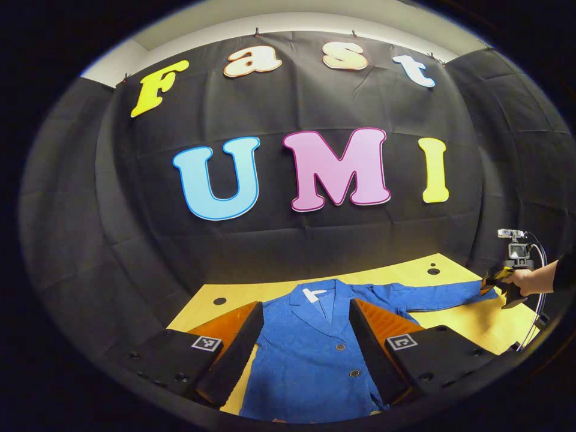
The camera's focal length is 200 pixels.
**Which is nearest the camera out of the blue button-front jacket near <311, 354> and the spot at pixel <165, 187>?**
The blue button-front jacket near <311, 354>.

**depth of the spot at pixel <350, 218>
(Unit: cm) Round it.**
~66 centimeters.

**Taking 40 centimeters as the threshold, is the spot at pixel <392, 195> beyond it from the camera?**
Yes.

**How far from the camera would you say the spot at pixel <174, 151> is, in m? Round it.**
~0.60 meters.

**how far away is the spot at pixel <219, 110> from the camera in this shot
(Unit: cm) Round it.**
~56 centimeters.

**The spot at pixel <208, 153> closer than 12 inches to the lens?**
No.

